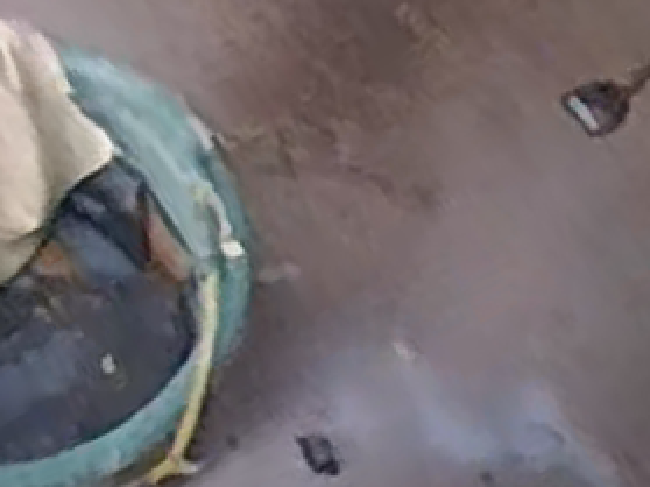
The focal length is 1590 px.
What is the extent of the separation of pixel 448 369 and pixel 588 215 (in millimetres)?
155

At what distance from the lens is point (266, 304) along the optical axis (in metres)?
1.035

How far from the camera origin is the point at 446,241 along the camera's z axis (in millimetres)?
1099

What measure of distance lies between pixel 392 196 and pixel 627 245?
0.530 ft

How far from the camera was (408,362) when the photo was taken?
104.6cm

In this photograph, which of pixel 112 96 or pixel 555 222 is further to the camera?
pixel 555 222

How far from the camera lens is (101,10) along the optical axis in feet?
3.915

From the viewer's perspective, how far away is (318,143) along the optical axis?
3.707ft

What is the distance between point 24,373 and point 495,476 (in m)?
0.301

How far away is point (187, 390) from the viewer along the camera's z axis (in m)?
0.794

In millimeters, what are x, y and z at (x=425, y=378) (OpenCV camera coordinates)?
(64, 87, 1045)

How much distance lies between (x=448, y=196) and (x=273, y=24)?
195mm

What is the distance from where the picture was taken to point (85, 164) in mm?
937

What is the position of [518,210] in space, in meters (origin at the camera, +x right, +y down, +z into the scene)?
(0.133, -0.023, 1.118)

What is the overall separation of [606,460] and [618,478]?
1.5 centimetres

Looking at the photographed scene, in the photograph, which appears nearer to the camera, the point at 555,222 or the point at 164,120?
the point at 164,120

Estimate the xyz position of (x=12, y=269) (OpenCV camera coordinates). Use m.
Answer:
(-0.189, 0.016, 0.952)

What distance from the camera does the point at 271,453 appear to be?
0.987 meters

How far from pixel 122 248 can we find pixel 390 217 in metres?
0.216

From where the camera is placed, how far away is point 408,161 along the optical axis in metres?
1.130
